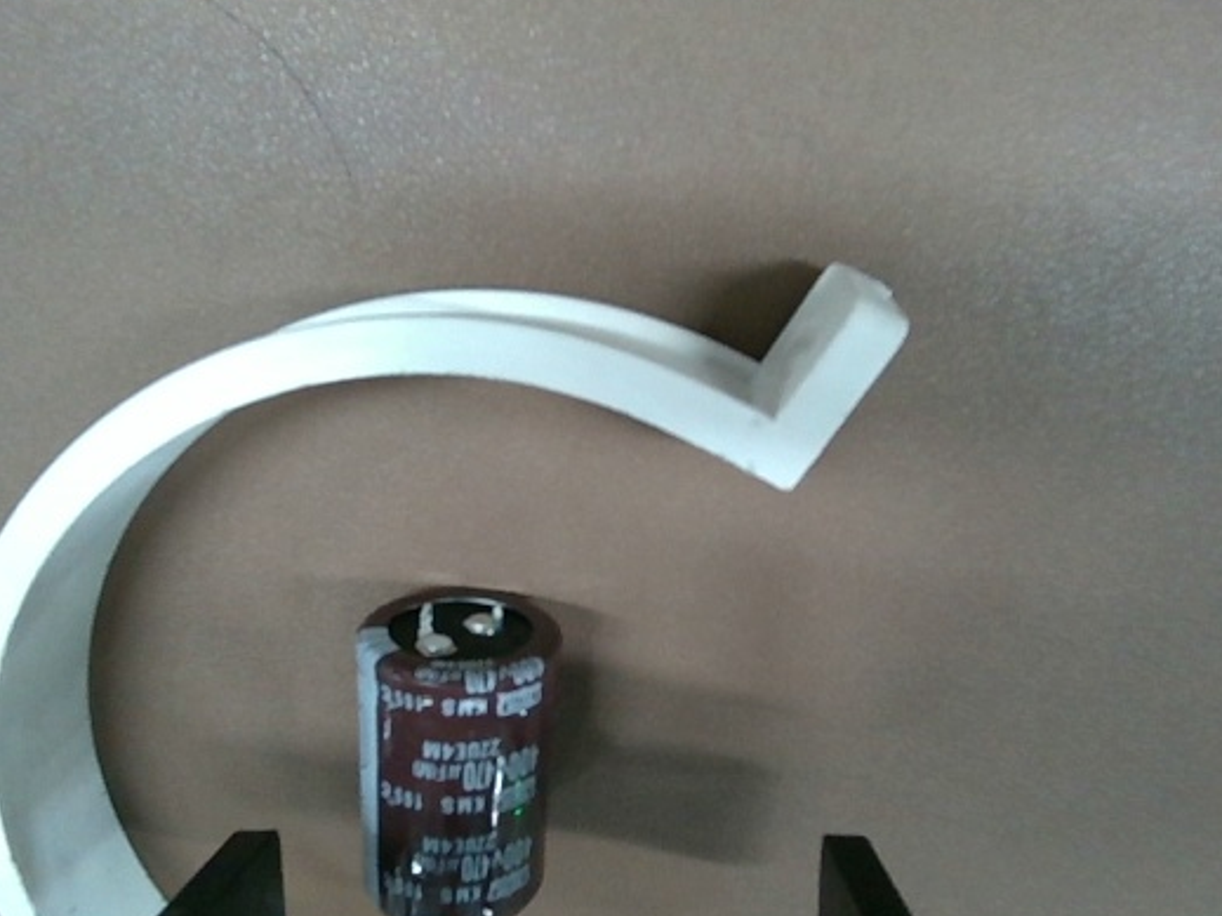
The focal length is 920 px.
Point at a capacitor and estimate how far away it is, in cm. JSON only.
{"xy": [455, 660], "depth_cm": 12.7}
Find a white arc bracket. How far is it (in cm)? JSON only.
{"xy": [60, 865], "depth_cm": 15.3}
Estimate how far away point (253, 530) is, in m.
0.148
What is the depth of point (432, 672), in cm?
12.4
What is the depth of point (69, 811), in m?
0.156
